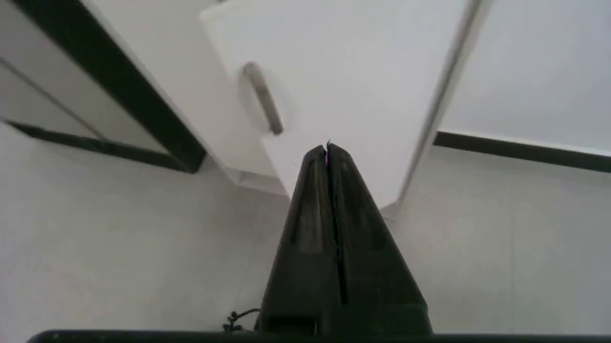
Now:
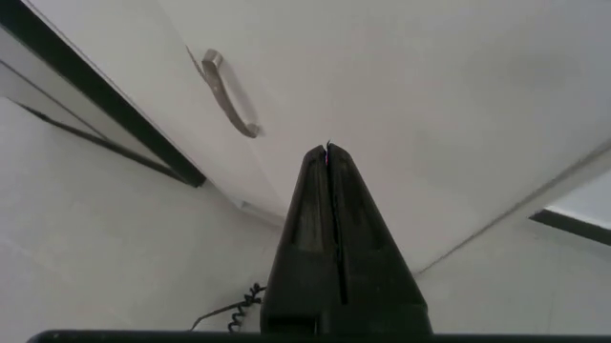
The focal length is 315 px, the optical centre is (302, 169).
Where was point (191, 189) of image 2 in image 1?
[188, 175]
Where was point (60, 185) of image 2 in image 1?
[57, 192]
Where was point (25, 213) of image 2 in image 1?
[24, 223]
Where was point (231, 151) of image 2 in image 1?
[238, 104]
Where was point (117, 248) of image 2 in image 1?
[125, 238]
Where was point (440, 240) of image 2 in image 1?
[412, 145]
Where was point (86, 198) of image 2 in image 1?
[85, 199]
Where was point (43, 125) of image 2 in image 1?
[29, 140]
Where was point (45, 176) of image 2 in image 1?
[39, 186]
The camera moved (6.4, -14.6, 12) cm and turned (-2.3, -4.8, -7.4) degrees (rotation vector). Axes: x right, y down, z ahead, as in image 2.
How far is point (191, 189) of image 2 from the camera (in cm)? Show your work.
Match in image 1: (188, 175)
Lens distortion: small
Corrected for the turn = (188, 175) rotated by (2.3, 4.8, 7.4) degrees = (218, 150)
Disparity in y = 150 - 189 = -39 px
Pixels from centre = 150 - 169 = -19 px
Depth = (focal length * move down - pixels from centre * move ahead) / disparity = (315 * (-14.6) - (-19) * 12) / (-39) = (-4599 - (-228)) / (-39) = -4371 / (-39) = 112.1 cm
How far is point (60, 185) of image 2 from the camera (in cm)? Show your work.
Match in image 1: (57, 192)
Lens distortion: small
Corrected for the turn = (57, 192) rotated by (2.3, 4.8, 7.4) degrees = (97, 150)
Disparity in x = 97 - 60 = 37 px
Pixels from centre = 97 - 302 = -205 px
Depth = (focal length * move right - pixels from centre * move ahead) / disparity = (315 * 6.4 - (-205) * 12) / 37 = (2016 - (-2460)) / 37 = 4476 / 37 = 121.0 cm
